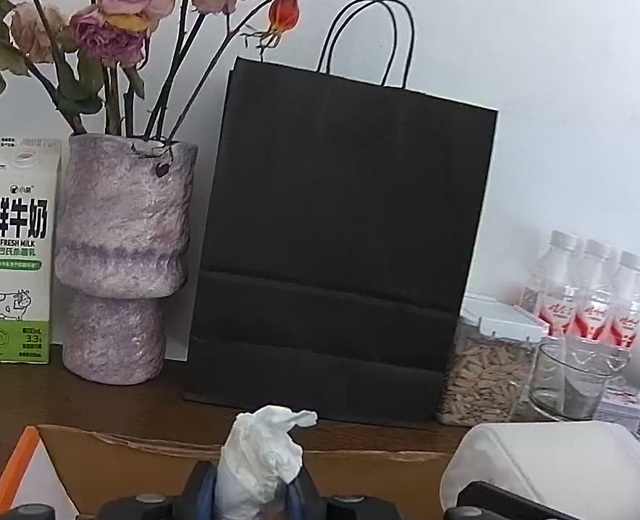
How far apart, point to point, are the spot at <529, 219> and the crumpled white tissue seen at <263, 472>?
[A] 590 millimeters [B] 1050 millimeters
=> A
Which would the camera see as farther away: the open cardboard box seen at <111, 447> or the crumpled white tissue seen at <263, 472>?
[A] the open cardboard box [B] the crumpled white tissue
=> A
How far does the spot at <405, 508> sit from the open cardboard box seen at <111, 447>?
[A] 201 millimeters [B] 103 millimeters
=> A
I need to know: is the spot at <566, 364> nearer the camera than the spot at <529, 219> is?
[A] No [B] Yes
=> B
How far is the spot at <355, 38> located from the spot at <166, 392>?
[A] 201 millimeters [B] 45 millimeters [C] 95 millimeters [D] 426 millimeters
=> D
